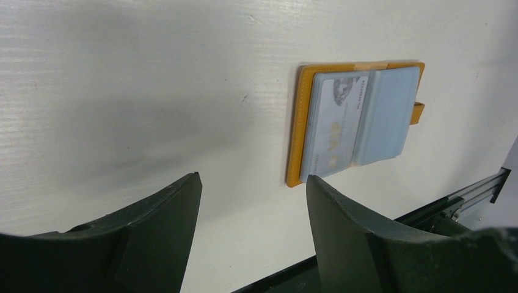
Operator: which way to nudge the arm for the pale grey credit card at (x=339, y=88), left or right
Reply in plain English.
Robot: Looks like right.
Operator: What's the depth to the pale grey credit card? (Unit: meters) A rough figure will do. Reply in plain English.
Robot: Its depth is about 0.21 metres.
